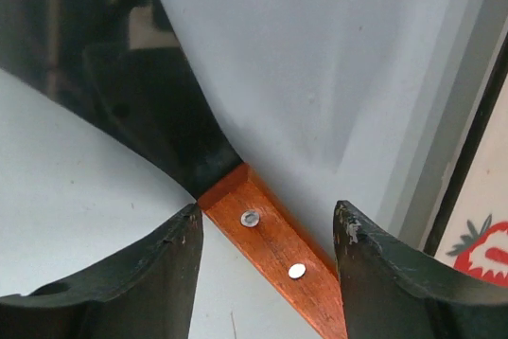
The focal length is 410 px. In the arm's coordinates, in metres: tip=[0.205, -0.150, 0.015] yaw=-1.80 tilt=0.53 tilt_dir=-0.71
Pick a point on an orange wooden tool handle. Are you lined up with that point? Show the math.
Orange wooden tool handle: pixel (291, 265)
Where the gripper would land: (265, 213)
Gap right in the picture ≈ 0.008 m
Gap up in the picture ≈ -0.021 m
Picture right, in the arm's axes = (cos(yaw), sin(yaw)) = (cos(-1.80), sin(-1.80)) = (-0.227, -0.974)
Picture up, in the arm's axes = (-sin(yaw), cos(yaw)) = (0.974, -0.227)
Move = gap right × picture right + gap up × picture up = 0.008 × (-0.227, -0.974) + (-0.021) × (0.974, -0.227) = (-0.022, -0.003) m
Goal = tip + move = (0.205, -0.150) + (-0.022, -0.003) = (0.183, -0.153) m
Distance to move = √((-0.022)² + (-0.003)²) = 0.022 m
Lined up (within 0.02 m)? 0.022 ≥ 0.02, so no
